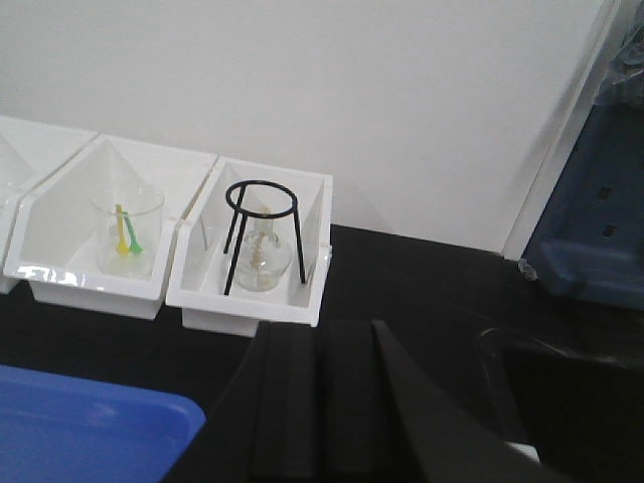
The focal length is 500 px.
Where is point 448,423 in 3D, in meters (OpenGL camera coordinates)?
(0.019, -0.030, -0.076)

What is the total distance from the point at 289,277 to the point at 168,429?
24.2cm

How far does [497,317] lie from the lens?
0.646 meters

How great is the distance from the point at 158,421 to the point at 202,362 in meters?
0.086

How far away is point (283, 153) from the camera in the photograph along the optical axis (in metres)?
0.713

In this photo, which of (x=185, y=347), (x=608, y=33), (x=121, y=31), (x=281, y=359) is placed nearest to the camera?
(x=281, y=359)

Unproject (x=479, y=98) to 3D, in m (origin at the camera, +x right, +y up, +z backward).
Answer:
(0.207, 0.170, -0.657)

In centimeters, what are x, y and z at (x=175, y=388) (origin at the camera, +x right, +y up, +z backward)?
(-13.8, -15.3, -47.4)

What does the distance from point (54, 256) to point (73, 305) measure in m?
0.065

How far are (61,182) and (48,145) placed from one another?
14.4 centimetres

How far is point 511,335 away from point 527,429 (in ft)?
0.433

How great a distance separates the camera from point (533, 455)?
1.596 ft

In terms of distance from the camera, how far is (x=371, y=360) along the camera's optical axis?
102 millimetres

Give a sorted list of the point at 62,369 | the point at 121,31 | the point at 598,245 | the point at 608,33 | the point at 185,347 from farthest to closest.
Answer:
the point at 598,245
the point at 121,31
the point at 608,33
the point at 185,347
the point at 62,369

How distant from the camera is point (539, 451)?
0.496 m

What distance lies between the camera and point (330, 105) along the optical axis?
2.209 ft

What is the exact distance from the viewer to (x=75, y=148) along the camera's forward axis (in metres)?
0.653

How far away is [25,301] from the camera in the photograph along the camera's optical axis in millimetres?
532

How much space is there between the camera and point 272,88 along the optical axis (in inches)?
26.19

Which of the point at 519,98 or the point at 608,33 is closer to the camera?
the point at 608,33

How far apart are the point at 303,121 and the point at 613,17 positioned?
15.44 inches

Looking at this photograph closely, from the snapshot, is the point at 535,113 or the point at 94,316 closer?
the point at 94,316

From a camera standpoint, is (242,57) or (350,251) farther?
(350,251)
